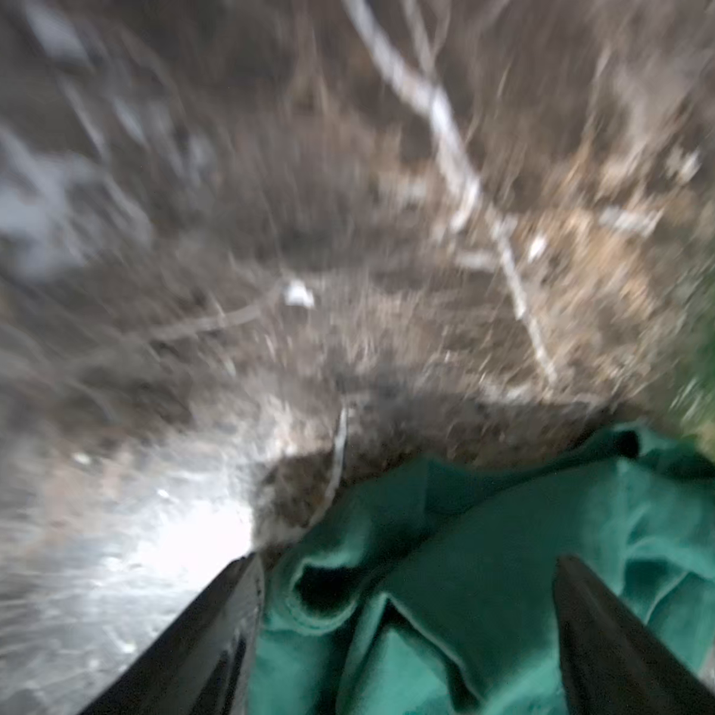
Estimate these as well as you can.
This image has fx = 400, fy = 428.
Q1. How far is the green cloth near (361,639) from the end effector fingertips in centimeters? Number only.
A1. 4.6

